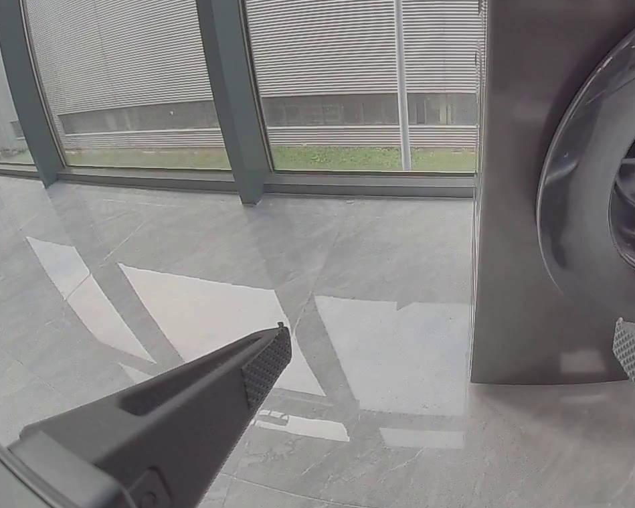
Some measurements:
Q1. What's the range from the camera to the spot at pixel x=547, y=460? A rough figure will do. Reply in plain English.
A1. 19 in.

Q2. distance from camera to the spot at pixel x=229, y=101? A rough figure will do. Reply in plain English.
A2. Roughly 43 in.

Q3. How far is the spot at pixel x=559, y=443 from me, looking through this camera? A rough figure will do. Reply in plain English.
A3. Around 19 in.

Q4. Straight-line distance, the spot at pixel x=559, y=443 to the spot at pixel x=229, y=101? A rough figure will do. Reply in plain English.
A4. Straight line: 49 in.

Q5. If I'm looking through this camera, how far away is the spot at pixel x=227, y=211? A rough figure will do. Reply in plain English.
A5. The camera is 53 in from the spot at pixel x=227, y=211.

